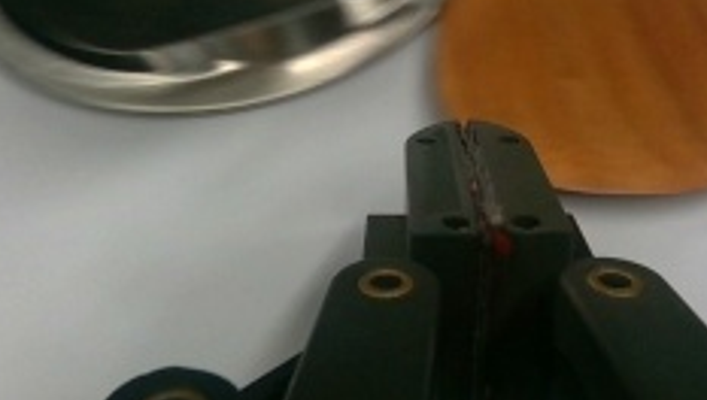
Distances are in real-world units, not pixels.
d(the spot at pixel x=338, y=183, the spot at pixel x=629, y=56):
7.1 cm
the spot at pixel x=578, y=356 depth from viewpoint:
6.4 cm
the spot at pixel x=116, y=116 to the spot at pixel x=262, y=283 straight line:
5.8 cm
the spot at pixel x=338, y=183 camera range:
14.2 cm
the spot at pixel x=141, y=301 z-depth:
13.3 cm
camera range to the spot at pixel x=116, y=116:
15.7 cm
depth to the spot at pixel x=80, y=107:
16.0 cm
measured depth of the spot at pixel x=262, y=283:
13.3 cm
